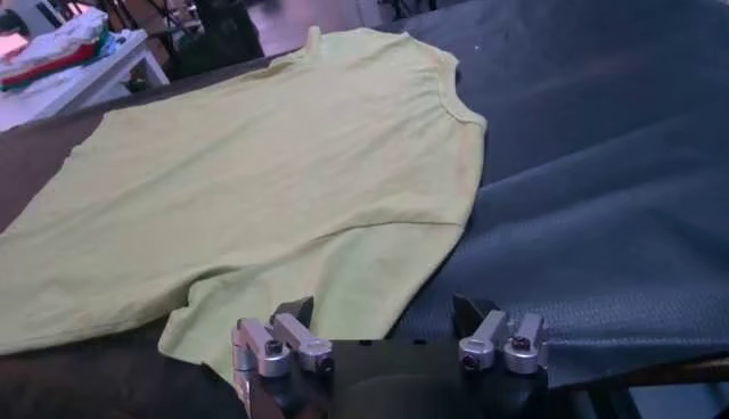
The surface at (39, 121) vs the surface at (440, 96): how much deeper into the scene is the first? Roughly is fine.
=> About 0.35m.
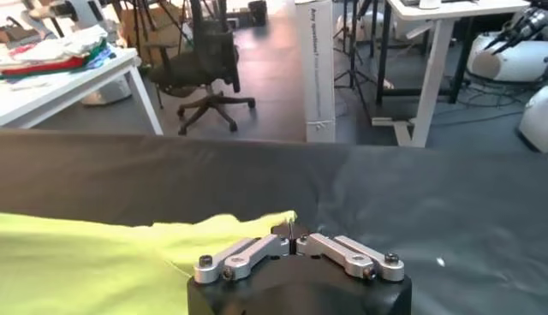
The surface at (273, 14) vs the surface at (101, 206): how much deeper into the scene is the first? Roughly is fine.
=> About 4.52m.
